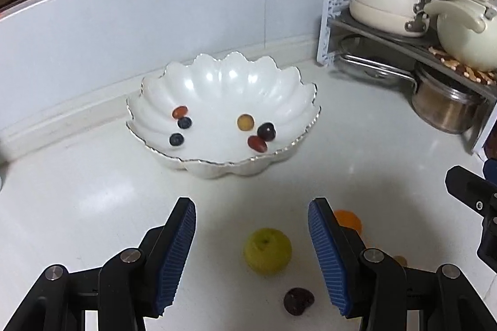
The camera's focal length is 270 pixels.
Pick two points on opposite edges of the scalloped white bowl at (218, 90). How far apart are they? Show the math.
Actual size ≈ 26.8 cm
Edge pixels: (128, 120), (320, 109)
Size in the image = √((320 − 128)² + (120 − 109)²) = 192 px
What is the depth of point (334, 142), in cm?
41.5
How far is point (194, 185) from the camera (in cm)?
35.1
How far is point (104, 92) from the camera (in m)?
0.434
